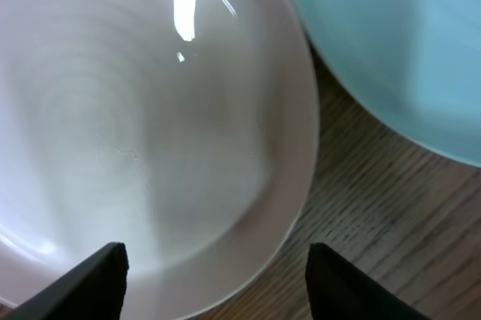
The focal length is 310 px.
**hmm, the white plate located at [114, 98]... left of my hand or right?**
left

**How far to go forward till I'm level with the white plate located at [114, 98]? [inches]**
2.1

